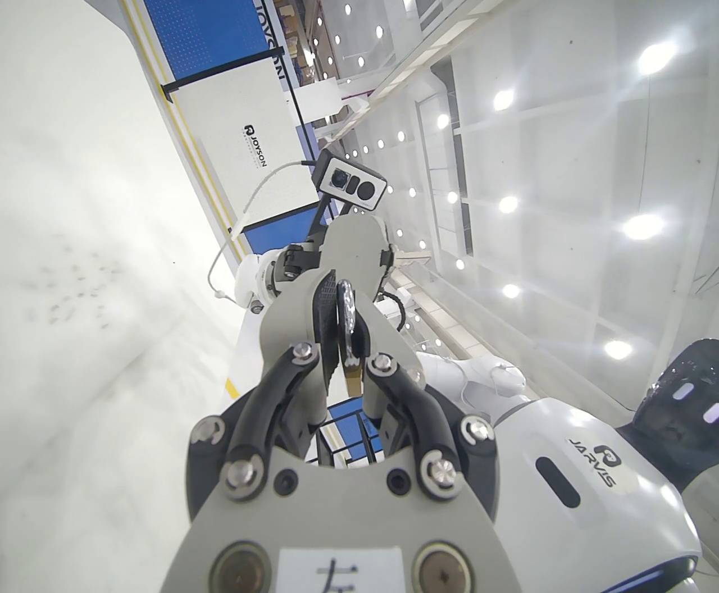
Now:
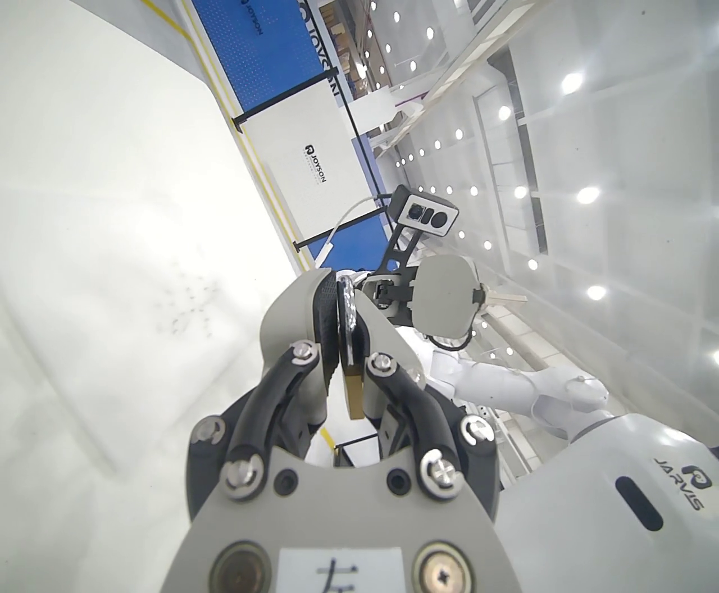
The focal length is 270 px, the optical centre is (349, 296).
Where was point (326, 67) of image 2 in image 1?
[271, 47]
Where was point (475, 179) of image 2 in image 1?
[413, 182]
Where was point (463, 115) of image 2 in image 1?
[405, 118]
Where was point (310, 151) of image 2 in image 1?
[250, 132]
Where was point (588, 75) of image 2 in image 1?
[518, 94]
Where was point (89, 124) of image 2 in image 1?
out of view
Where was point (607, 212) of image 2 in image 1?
[524, 221]
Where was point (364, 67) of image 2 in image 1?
[312, 55]
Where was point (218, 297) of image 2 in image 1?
[120, 280]
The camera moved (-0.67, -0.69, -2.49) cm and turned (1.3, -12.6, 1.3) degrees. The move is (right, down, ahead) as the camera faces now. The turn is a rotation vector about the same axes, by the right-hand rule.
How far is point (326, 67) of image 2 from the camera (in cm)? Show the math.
Match in image 1: (271, 47)
Lens distortion: too large to triangulate
Depth by eye ≈ 256.4 cm
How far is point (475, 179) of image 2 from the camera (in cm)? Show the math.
Match in image 1: (413, 182)
Lens distortion: small
With the camera's turn undone = (413, 182) rotated by (-1.3, 12.6, -1.3) degrees = (476, 178)
Shift in x = 476 - 475 = 1 px, too small to triangulate
Depth by eye ≈ 577.0 cm
